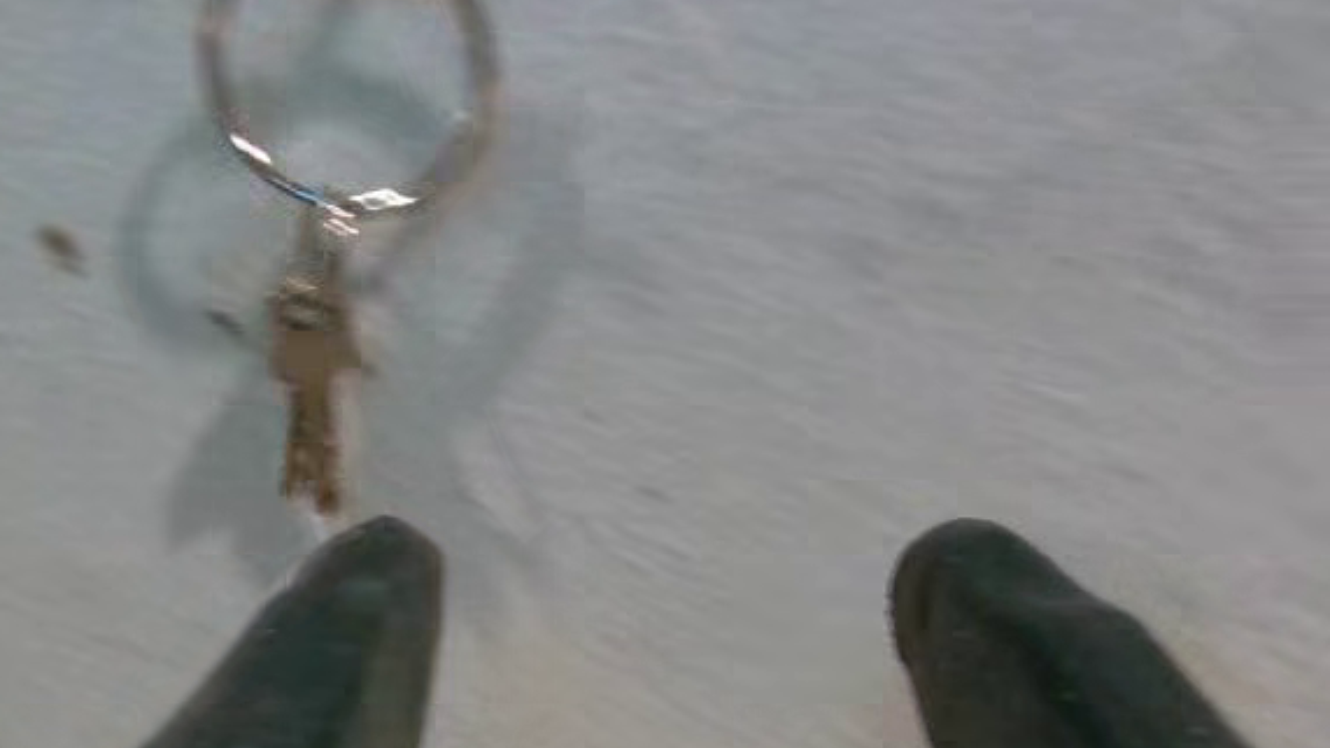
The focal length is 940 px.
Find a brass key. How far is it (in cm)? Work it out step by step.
Location: (313, 348)
Endpoints: (315, 208), (315, 506)
Size in the image = 506 − 208 = 298 px
Real size ≈ 5.1 cm
Distance from the camera = focal length × real size ÷ size in the image = 940 × 5.1 ÷ 298 = 16.1 cm
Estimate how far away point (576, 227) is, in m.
0.140
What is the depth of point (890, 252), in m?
0.129
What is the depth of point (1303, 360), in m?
0.120
